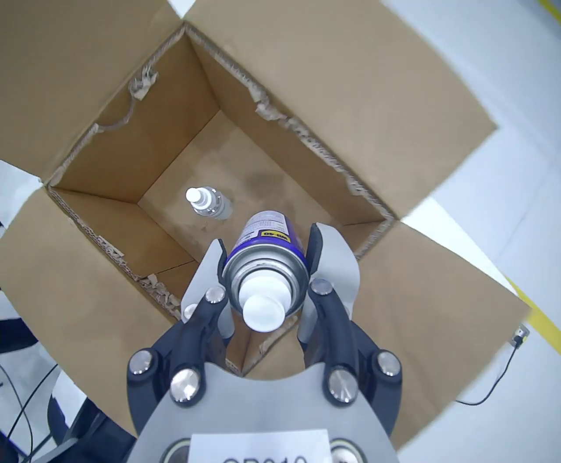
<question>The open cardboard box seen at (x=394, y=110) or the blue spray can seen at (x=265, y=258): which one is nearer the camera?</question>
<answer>The blue spray can</answer>
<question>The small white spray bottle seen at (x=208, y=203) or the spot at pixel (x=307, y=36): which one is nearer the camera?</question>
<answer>The spot at pixel (x=307, y=36)</answer>
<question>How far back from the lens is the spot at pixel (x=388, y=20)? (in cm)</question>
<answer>18 centimetres</answer>
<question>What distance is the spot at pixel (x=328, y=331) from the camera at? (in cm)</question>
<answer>7 centimetres</answer>
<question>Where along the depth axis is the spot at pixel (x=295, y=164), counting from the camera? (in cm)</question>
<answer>29 centimetres</answer>
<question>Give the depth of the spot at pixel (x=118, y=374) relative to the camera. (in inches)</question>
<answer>8 inches</answer>
